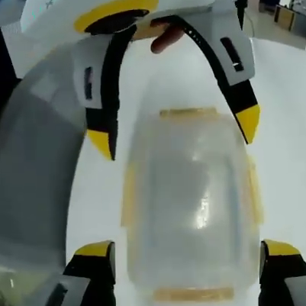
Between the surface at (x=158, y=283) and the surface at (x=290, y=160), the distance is 25.9 centimeters.
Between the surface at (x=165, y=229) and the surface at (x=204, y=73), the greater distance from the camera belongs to the surface at (x=204, y=73).
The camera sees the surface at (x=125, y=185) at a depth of 22.7 centimeters.
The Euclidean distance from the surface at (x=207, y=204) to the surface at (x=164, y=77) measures 27.8 centimeters.
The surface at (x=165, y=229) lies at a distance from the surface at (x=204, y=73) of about 31.5 centimeters.
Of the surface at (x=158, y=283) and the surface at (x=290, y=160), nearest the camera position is the surface at (x=158, y=283).
